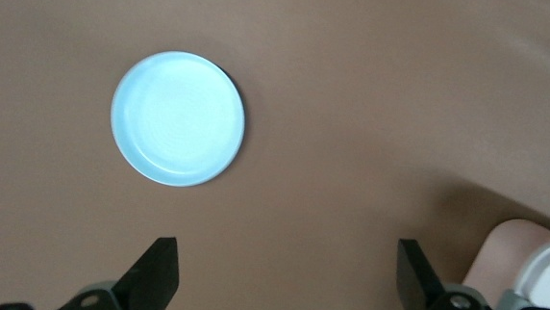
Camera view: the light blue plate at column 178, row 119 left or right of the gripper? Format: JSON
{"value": "left"}
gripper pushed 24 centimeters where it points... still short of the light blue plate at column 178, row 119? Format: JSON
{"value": true}
